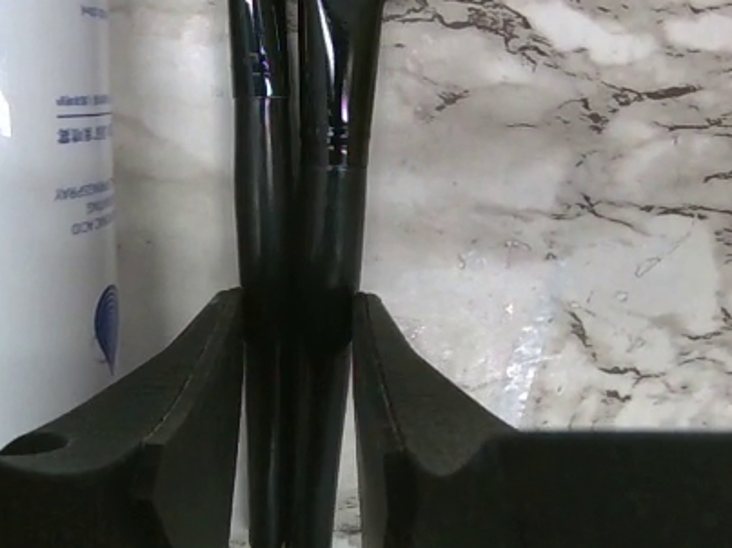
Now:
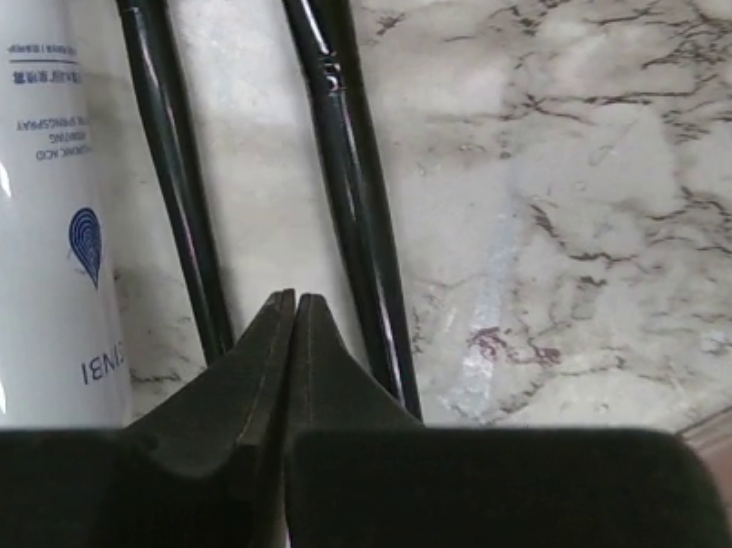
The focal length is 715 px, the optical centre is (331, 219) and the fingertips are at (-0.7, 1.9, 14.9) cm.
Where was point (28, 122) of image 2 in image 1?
[68, 189]
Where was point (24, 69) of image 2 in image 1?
[70, 126]
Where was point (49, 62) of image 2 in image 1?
[95, 116]
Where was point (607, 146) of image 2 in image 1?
[656, 258]
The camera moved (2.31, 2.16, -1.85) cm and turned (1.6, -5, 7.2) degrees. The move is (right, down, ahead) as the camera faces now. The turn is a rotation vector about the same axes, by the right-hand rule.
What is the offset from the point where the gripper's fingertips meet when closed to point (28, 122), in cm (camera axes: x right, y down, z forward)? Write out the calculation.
In image 1: (68, 189)
Lens distortion: small
Corrected for the turn = (68, 189) rotated by (-1.6, 5, -7.2) degrees = (136, 238)
Shift in y = 238 - 122 = 116 px
Pixels from centre = 238 - 219 = 19 px
Depth = (focal length * move down - pixels from centre * move ahead) / shift = (715 * 2.16 - 19 * (-1.85)) / 116 = (1544.4 - (-35.15)) / 116 = 1579.55 / 116 = 13.6 cm
Right of the camera = (x - centre x) * depth / focal length = (28 - 331) * 13.6 / 715 = -5.8 cm
Down from the camera = (y - centre y) * depth / focal length = (122 - 219) * 13.6 / 715 = -1.8 cm
Offset = (right, down, depth) - fingertips = (-5.8, -1.8, 13.6) - (-0.7, 1.9, 14.9) = (-5.1, -3.7, -1.3) cm
Between the fingers? no
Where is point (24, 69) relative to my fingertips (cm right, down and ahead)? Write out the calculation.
In image 1: (70, 126)
Lens distortion: small
Corrected for the turn = (70, 126) rotated by (-1.6, 5, -7.2) degrees = (131, 177)
Shift in y = 177 - 69 = 108 px
Pixels from centre = 177 - 219 = -42 px
Depth = (focal length * move down - pixels from centre * move ahead) / shift = (715 * 2.16 - (-42) * (-1.85)) / 108 = (1544.4 - 77.7) / 108 = 1466.7 / 108 = 13.6 cm
Right of the camera = (x - centre x) * depth / focal length = (24 - 331) * 13.6 / 715 = -5.8 cm
Down from the camera = (y - centre y) * depth / focal length = (69 - 219) * 13.6 / 715 = -2.9 cm
Offset = (right, down, depth) - fingertips = (-5.8, -2.9, 13.6) - (-0.7, 1.9, 14.9) = (-5.1, -4.8, -1.3) cm
Between the fingers? no
